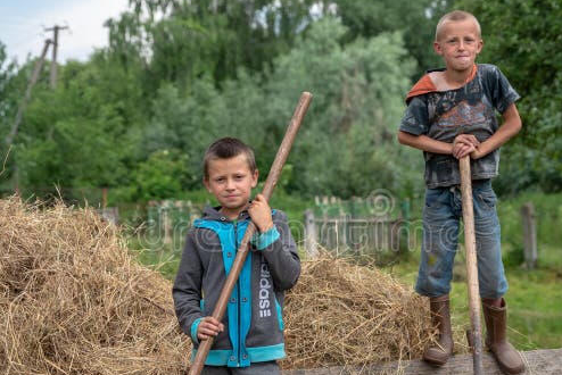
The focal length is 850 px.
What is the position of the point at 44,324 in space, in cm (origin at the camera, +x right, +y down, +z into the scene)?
(-109, 63, 394)

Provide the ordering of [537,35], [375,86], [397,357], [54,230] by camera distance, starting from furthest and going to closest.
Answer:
[375,86]
[537,35]
[54,230]
[397,357]

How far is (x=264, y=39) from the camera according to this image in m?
29.4

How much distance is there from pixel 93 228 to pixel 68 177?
50.5ft

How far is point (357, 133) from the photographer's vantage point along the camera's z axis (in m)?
22.7

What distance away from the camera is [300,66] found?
26.8 metres

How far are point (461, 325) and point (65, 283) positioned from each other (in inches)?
77.4

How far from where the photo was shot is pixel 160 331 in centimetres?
399

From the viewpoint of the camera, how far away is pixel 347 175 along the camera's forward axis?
69.1 ft

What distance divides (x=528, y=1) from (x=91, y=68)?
83.5 feet

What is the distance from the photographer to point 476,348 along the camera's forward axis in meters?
3.46

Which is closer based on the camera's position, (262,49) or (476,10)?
(476,10)

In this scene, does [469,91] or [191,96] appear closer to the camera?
[469,91]

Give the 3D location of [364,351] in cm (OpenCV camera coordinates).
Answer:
(37, 73, 371)

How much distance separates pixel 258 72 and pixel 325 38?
2.87 meters

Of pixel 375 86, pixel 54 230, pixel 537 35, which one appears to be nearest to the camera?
pixel 54 230

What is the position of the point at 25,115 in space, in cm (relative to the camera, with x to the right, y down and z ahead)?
(-623, -176, 2099)

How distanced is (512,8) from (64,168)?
12.6 m

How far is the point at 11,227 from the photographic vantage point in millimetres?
4352

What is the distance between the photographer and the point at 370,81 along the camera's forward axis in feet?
86.8

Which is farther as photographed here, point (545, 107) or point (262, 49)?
point (262, 49)

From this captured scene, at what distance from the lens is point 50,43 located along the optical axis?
3052cm

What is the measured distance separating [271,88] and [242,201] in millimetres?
24221
